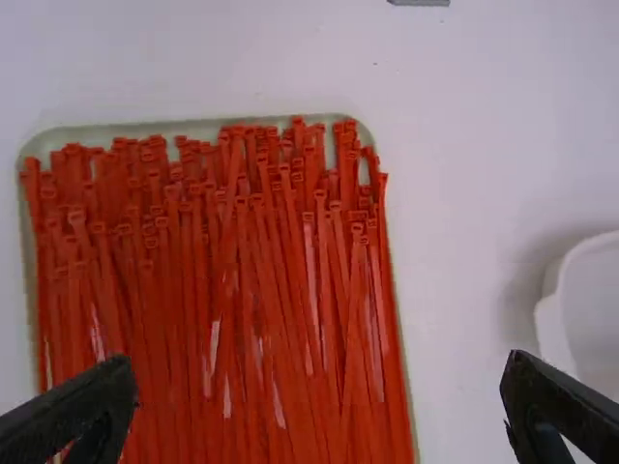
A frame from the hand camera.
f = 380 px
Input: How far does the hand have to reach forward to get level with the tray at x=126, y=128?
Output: about 8.4 in
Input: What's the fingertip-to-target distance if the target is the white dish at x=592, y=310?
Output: about 14.6 in
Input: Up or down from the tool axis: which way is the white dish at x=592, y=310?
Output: down
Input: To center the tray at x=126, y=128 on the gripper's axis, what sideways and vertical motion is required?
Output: 5.6 in to the left / 0.9 in up
